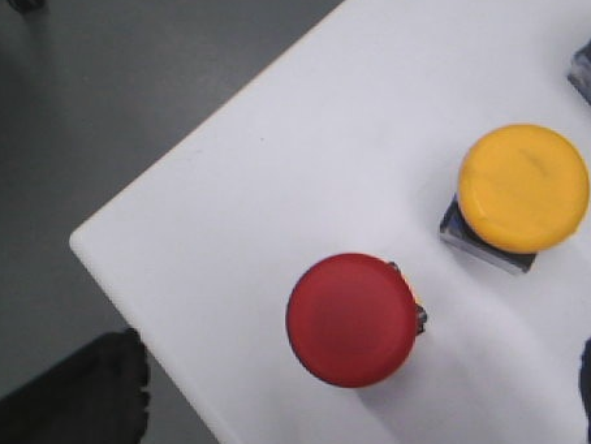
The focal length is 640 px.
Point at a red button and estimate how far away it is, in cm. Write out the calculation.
Pixel: (353, 318)
Edge pixels: (352, 254), (352, 386)
Span in the image = 386 - 254 = 132 px
Physical span ~ 3.7 cm
Distance from the camera = focal length * physical span / span in the image = 640 * 3.7 / 132 = 17.9 cm
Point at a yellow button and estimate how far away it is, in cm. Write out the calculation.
Pixel: (523, 177)
Edge pixels: (458, 189), (589, 189)
Span in the image = 589 - 458 = 131 px
Physical span ~ 3.7 cm
Distance from the camera = focal length * physical span / span in the image = 640 * 3.7 / 131 = 18.1 cm
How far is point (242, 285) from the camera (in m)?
0.261
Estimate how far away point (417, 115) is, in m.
0.269
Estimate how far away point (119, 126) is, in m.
1.069
